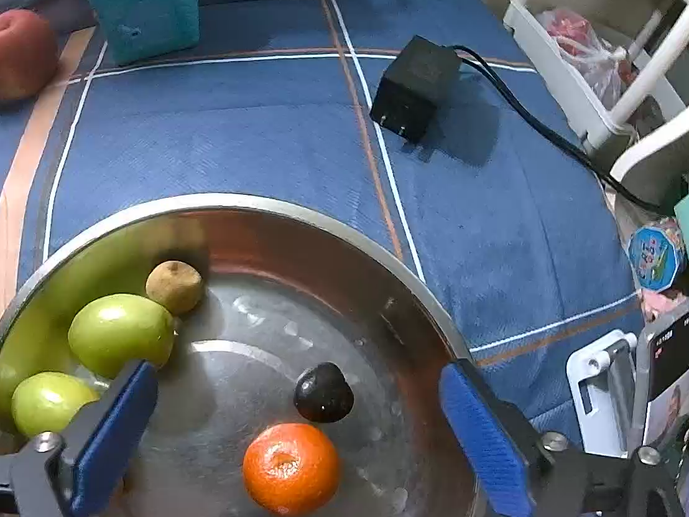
Given the black plum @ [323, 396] and the black adapter, the object that is smaller in reality is the black plum.
To reach the black adapter, the steel bowl @ [303, 292] would have to move horizontally in the image, toward the right.
For the steel bowl @ [303, 292] versus the black adapter in the camera frame, the vertical direction is down.
